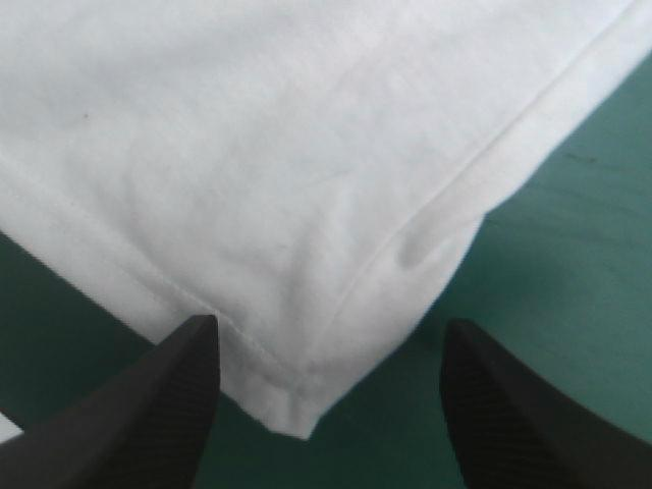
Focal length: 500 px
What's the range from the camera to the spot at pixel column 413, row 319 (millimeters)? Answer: 129
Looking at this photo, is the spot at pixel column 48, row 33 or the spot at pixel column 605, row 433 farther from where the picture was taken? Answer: spot at pixel column 48, row 33
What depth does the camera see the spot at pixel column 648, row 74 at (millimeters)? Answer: 115
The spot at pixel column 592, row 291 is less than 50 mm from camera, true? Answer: no
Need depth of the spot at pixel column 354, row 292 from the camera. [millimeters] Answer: 127
